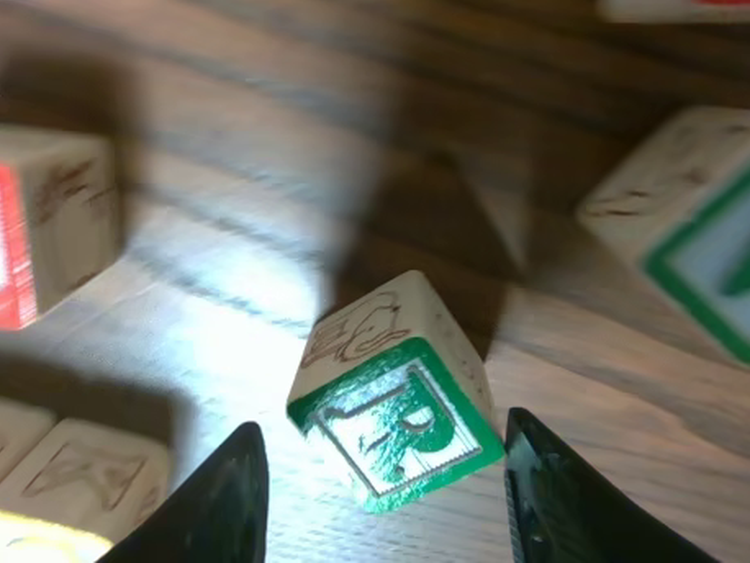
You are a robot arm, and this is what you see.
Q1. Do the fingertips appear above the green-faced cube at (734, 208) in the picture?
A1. No.

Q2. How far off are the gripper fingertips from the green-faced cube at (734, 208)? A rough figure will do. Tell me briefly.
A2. The fingertips are 3 inches from the green-faced cube at (734, 208).

